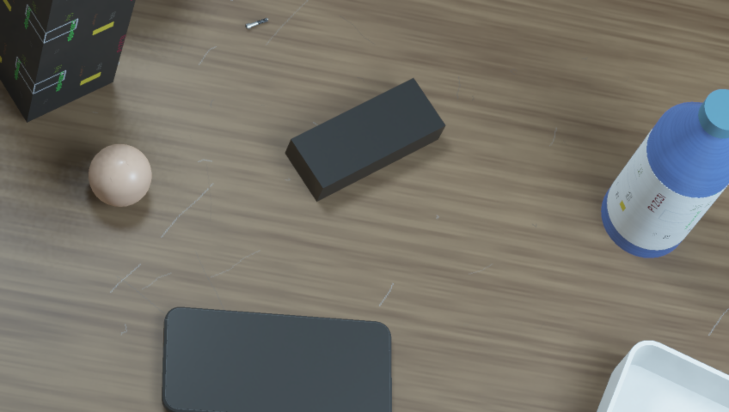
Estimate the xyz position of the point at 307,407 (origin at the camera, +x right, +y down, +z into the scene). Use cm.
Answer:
(-3.8, 13.5, 171.7)

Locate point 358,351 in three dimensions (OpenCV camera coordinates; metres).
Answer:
(-0.004, 0.099, 1.741)

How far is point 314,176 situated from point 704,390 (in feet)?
1.013

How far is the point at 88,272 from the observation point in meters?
1.732

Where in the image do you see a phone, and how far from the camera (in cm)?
(273, 363), 172.5 cm

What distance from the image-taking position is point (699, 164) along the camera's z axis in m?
1.705

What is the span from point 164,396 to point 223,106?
0.739 ft

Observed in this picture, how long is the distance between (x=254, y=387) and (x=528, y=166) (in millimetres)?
271

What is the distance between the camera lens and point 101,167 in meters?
1.725

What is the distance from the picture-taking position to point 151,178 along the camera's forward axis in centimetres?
177.1

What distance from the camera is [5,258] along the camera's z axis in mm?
1724

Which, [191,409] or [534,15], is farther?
[534,15]

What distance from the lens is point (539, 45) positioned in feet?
6.165

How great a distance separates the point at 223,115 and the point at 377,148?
0.367ft

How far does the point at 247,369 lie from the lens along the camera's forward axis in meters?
1.719

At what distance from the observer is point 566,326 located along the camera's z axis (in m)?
1.791

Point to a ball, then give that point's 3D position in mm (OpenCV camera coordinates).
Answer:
(119, 175), at (-164, -20, 1721)

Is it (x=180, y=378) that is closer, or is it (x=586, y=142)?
(x=180, y=378)
